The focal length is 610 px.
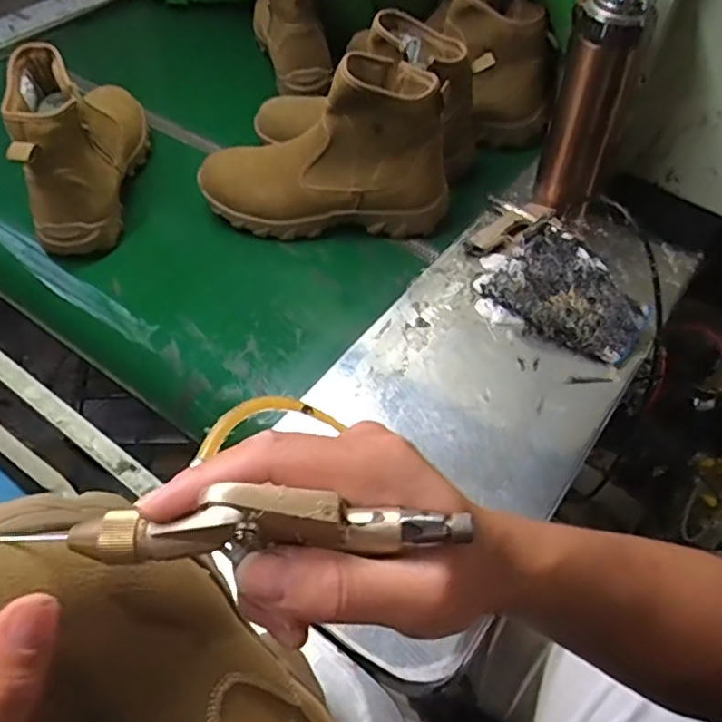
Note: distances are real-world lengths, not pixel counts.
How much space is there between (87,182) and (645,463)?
1.185 metres

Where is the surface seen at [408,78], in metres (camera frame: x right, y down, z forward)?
(0.052, -0.304, 0.653)

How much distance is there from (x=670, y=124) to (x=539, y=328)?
29.6 centimetres

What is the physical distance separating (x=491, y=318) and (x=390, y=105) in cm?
23.8

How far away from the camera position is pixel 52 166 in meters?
0.621

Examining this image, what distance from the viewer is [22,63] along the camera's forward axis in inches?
24.77

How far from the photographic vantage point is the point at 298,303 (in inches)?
26.31

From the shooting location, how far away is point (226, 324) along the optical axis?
641 mm

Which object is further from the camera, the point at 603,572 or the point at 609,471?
the point at 609,471

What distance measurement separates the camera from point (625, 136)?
680 millimetres

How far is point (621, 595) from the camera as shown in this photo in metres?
0.273

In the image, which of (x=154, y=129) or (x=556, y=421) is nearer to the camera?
(x=556, y=421)

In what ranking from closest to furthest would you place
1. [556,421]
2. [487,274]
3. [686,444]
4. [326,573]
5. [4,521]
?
[326,573] < [4,521] < [556,421] < [487,274] < [686,444]

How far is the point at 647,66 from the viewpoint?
2.014ft

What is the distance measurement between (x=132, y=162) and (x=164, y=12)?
0.541 meters

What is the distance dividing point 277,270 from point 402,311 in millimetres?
159

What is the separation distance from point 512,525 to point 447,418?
298 millimetres

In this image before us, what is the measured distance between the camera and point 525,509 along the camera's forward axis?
0.512m

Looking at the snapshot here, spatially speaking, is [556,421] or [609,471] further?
[609,471]

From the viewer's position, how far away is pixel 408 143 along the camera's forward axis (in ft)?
2.130

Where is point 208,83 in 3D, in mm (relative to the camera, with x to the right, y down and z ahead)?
(-299, -545, 1205)

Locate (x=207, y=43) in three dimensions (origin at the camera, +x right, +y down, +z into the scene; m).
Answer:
(-0.286, -0.593, 1.143)

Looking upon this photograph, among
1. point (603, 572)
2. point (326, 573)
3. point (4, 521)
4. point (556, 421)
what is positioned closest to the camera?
point (326, 573)
